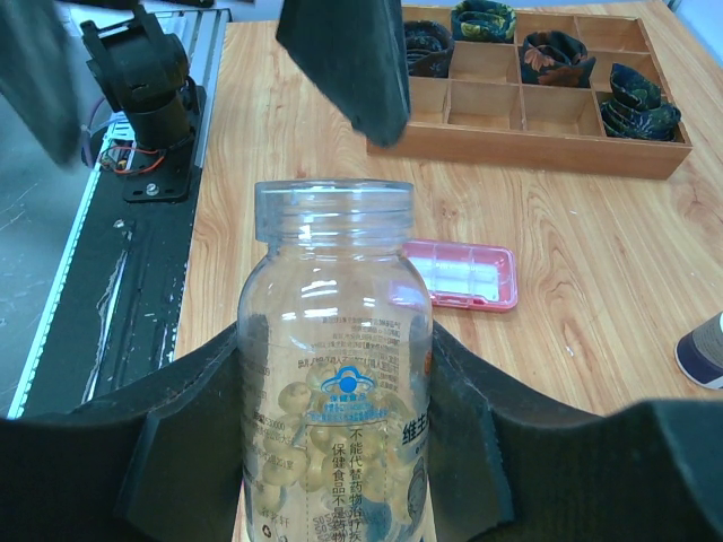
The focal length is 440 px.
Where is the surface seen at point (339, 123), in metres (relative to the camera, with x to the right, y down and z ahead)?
(-0.024, -0.183, 0.554)

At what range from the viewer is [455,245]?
0.437m

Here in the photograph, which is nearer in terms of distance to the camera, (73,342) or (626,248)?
(73,342)

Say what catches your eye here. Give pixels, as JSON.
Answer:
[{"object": "clear bottle", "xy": [333, 294]}]

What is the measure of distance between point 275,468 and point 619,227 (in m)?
0.475

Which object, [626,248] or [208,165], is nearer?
[626,248]

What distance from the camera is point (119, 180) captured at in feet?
1.642

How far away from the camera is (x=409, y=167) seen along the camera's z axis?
0.511m

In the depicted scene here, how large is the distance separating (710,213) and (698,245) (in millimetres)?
51

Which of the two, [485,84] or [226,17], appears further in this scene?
[226,17]

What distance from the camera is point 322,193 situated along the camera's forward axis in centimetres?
9.2

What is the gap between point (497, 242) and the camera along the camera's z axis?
45.1 centimetres

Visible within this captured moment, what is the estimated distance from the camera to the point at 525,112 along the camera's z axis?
0.540m

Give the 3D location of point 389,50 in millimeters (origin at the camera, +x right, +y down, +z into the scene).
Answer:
(9, -60, 120)

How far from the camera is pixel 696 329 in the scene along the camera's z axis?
36.6 centimetres

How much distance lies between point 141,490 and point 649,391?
41.7 centimetres

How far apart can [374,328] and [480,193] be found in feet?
1.394

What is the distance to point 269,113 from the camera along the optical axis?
56.7 centimetres
